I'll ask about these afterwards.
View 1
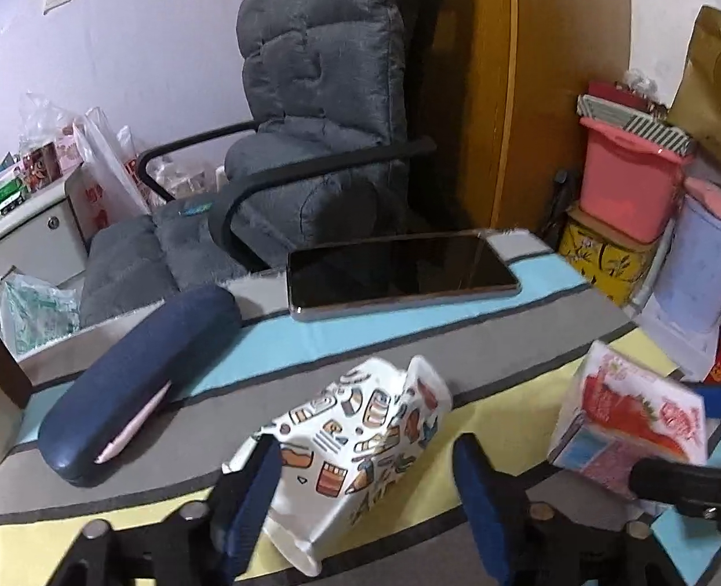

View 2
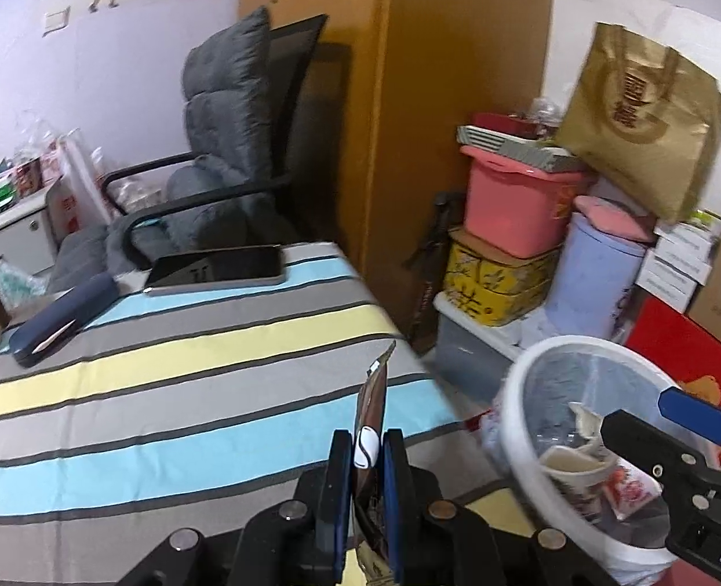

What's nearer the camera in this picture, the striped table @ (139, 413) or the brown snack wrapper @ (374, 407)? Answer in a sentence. Comparing the striped table @ (139, 413) with the brown snack wrapper @ (374, 407), the nearer to the camera is the brown snack wrapper.
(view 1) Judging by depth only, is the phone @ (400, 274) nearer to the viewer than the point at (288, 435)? no
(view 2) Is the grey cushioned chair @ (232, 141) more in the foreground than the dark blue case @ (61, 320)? no
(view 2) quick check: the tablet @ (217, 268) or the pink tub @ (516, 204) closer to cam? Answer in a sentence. In the comparison between the tablet @ (217, 268) and the pink tub @ (516, 204), the closer to the camera is the tablet.
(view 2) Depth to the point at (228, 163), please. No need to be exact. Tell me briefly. The depth at the point at (228, 163) is 565 millimeters.
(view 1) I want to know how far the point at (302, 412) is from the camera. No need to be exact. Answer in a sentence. The distance between the lens and the point at (302, 412) is 132 millimeters.
